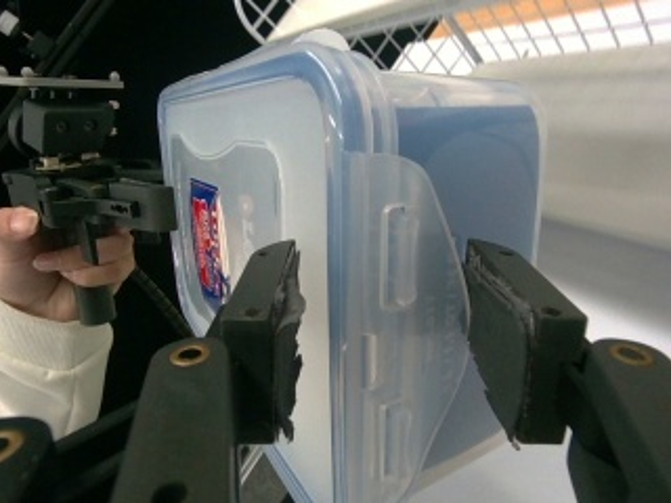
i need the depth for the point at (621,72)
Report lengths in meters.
I'd say 0.337 m.

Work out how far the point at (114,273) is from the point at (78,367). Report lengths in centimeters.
Straight line: 10.5 cm.

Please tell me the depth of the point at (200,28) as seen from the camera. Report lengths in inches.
The depth is 42.7 in.

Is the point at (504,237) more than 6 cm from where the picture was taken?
Yes.

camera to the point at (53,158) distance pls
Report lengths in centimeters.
28.6 cm from the camera.

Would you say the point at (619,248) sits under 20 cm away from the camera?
No.

